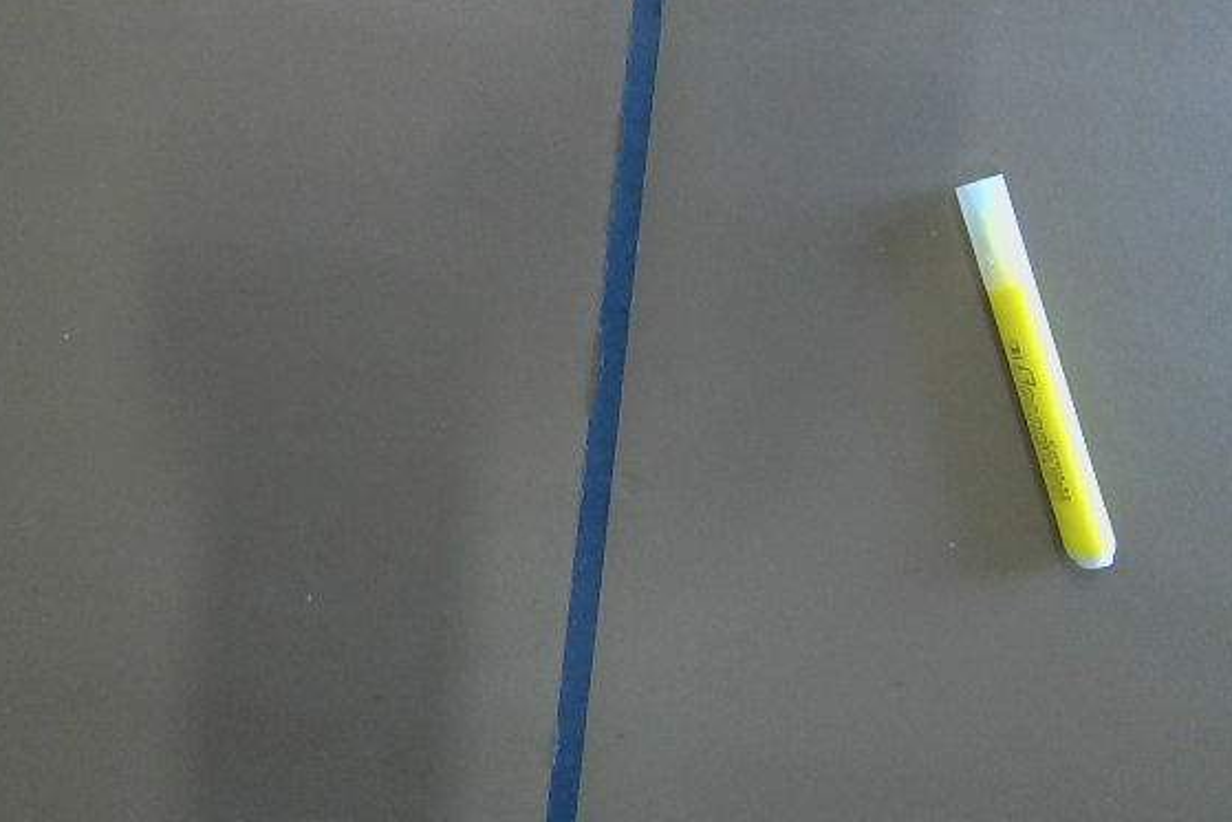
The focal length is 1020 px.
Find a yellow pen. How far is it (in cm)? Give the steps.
Position in the image: (1034, 373)
Edge pixels: (978, 182), (1096, 570)
Size in pixels = √((1096 - 978)² + (570 - 182)²) = 406 px
Real size ≈ 13.1 cm
Depth = focal length · real size / size in pixels = 1020 · 13.1 / 406 = 32.9 cm
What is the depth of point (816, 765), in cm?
34.2
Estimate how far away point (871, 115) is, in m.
0.34
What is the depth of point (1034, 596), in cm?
34.0
